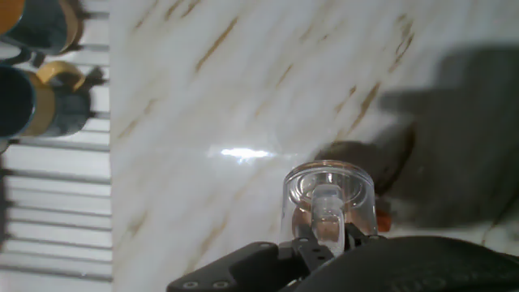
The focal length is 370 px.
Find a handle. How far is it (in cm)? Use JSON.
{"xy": [60, 69], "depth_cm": 41.5}
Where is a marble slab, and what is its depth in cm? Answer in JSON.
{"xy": [262, 85], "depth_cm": 46.8}
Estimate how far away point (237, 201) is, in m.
0.478
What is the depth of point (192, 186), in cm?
48.3
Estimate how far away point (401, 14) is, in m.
0.450
